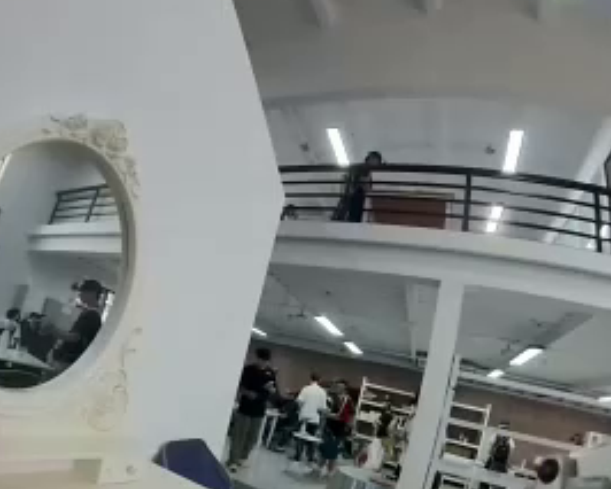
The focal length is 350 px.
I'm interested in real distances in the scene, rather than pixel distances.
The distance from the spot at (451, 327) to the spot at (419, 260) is 0.75 metres.
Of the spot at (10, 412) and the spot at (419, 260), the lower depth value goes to the spot at (10, 412).
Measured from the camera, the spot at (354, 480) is 2.55 metres away.
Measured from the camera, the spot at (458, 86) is 4.96 metres away.
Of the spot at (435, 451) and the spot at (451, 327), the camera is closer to the spot at (435, 451).
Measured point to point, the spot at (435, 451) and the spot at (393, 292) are 1.88 metres apart.
